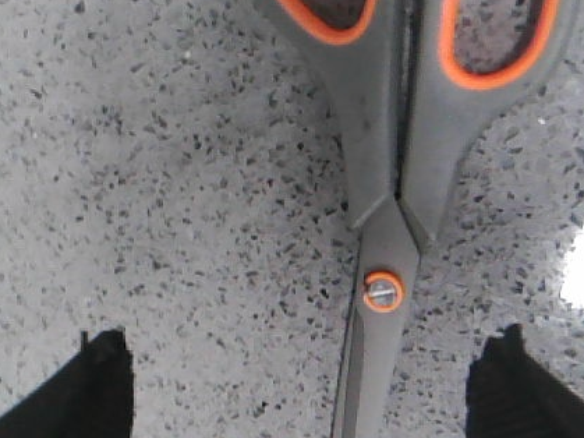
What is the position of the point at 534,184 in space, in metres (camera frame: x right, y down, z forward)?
(0.059, -0.008, 0.166)

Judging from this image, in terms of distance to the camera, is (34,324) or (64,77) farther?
(34,324)

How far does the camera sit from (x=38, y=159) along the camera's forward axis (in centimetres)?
20.1

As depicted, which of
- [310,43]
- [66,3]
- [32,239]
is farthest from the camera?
[32,239]

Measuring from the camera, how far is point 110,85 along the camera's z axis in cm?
18.8

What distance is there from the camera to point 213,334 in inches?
7.96

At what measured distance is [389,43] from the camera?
15.6 centimetres

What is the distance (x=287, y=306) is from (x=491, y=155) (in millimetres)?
69

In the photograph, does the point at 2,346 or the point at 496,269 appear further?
the point at 2,346

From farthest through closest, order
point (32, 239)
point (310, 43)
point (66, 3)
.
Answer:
point (32, 239) → point (66, 3) → point (310, 43)

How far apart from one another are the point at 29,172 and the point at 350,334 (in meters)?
0.10

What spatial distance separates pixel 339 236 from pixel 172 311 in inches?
2.23

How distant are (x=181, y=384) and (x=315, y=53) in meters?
0.11

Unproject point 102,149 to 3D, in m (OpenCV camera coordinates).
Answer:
(-0.053, -0.020, 0.195)

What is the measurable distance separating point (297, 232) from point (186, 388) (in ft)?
0.20

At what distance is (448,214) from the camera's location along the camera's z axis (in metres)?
0.17

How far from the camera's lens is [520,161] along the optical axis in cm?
16.5

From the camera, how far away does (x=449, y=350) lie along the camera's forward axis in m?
0.18

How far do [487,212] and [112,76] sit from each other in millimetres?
106

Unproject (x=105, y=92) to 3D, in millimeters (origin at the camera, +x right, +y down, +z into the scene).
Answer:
(-51, -35, 189)

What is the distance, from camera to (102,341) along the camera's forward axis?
105 mm

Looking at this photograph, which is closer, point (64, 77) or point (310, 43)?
point (310, 43)

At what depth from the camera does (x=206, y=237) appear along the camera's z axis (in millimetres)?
194
